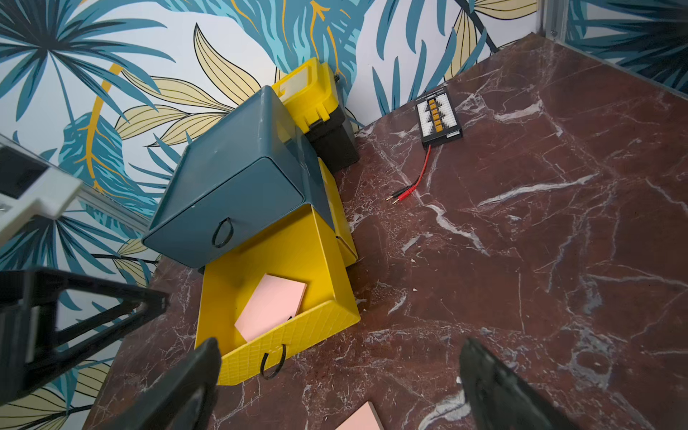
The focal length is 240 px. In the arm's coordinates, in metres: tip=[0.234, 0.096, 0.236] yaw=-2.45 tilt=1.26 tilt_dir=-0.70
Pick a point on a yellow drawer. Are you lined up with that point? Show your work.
Yellow drawer: at (347, 240)
Spot straight below the gripper: (451, 414)
Gap right in the image: about -0.087 m
Gap up in the image: about 0.199 m
Image right, in the arm's axes = (cos(yaw), sin(yaw)) = (cos(-2.45), sin(-2.45)) = (-0.770, -0.638)
Image up, in the arm's axes = (-sin(yaw), cos(yaw)) = (0.638, -0.770)
Move = gap right * image right + gap up * image up = -0.087 * (-0.770, -0.638) + 0.199 * (0.638, -0.770) = (0.194, -0.098) m
Goal = tip + move = (0.234, 0.096) + (0.194, -0.098) = (0.428, -0.002) m
Distance to move = sqrt(0.194^2 + (-0.098)^2) = 0.217 m
Lined up (within 0.02 m)? 0.217 >= 0.02, so no
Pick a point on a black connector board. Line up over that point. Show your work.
Black connector board: at (440, 127)
Spot straight below the gripper: (451, 414)
Gap right in the image: about 0.103 m (measured in the arm's xy plane; from this camera angle, the point appears left of the landing spot)
Gap up in the image: about 0.381 m
Image right, in the arm's axes = (cos(yaw), sin(yaw)) = (cos(-2.45), sin(-2.45)) = (-0.770, -0.638)
Image up, in the arm's axes = (-sin(yaw), cos(yaw)) = (0.638, -0.770)
Move = gap right * image right + gap up * image up = 0.103 * (-0.770, -0.638) + 0.381 * (0.638, -0.770) = (0.164, -0.359) m
Goal = tip + move = (0.234, 0.096) + (0.164, -0.359) = (0.398, -0.263) m
Distance to move = sqrt(0.164^2 + (-0.359)^2) = 0.395 m
Already lined up (within 0.02 m)? 0.395 >= 0.02, so no
